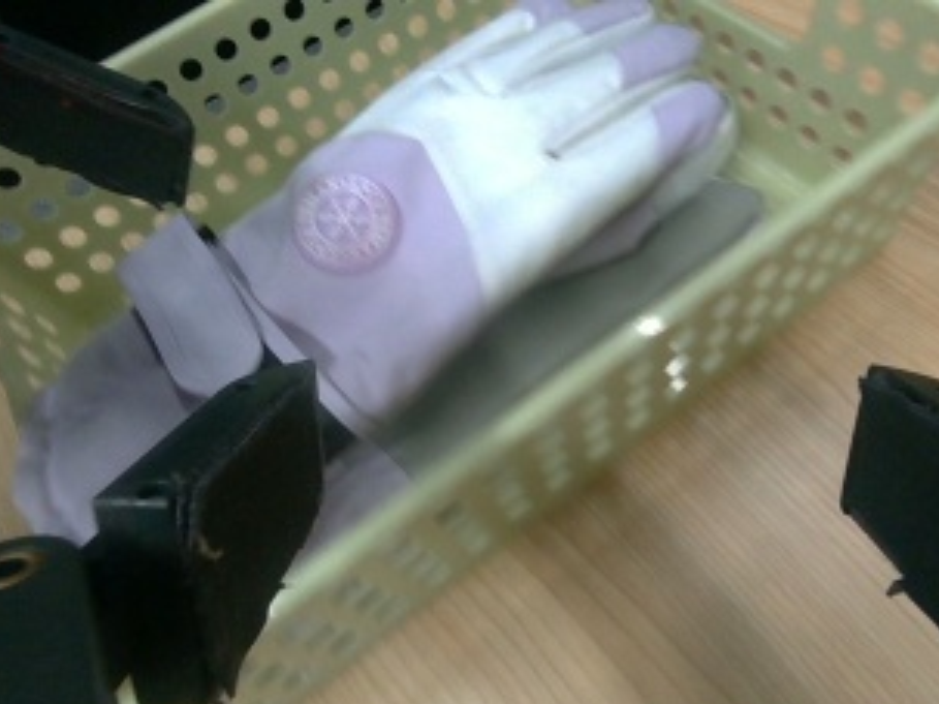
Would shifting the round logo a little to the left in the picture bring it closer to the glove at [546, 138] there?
no

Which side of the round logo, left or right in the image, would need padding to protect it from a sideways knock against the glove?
right

